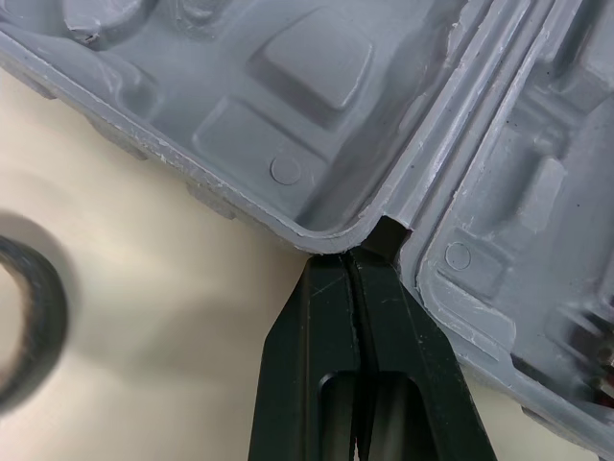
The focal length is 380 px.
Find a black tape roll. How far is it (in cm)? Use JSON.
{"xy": [43, 306], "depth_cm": 8.6}
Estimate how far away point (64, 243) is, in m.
0.09
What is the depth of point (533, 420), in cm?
9.9
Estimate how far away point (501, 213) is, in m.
0.11
